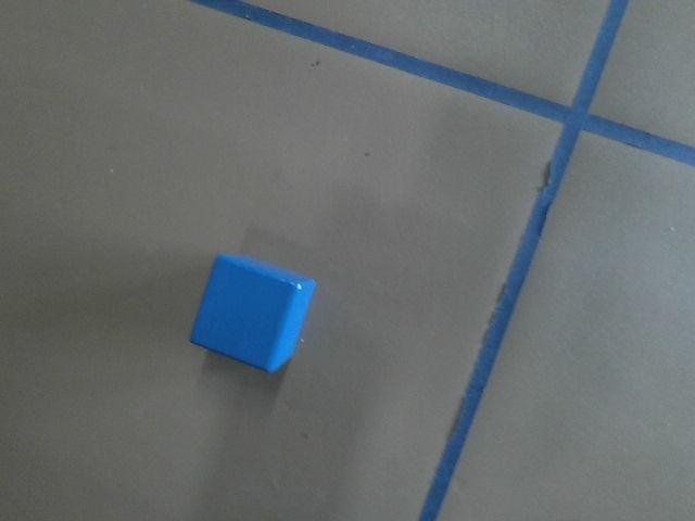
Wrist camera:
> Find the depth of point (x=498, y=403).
about 29.8 cm
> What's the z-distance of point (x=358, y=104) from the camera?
about 30.9 cm
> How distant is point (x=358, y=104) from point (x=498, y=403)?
about 19.9 cm
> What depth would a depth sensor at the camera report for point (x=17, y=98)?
about 33.3 cm
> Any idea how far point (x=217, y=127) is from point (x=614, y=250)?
about 25.1 cm
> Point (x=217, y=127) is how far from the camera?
about 31.8 cm
